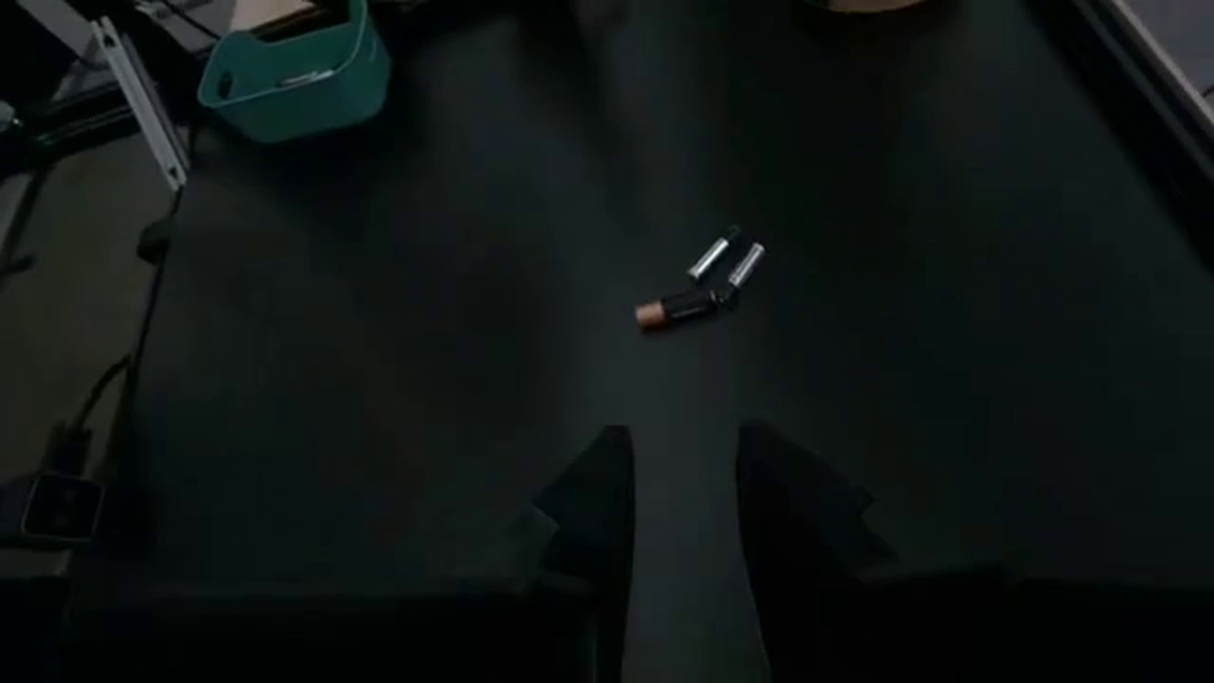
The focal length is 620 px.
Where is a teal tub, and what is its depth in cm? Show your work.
Location: (289, 88)
Edges: (202, 103), (385, 54)
Size in the image = sqrt((385 - 202)^2 + (103 - 54)^2) = 189 px
True size: about 16.3 cm
Depth = focal length * true size / size in the image = 620 * 16.3 / 189 = 53.5 cm
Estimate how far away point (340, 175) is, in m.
0.527
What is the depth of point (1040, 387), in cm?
31.6
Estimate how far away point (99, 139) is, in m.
0.660
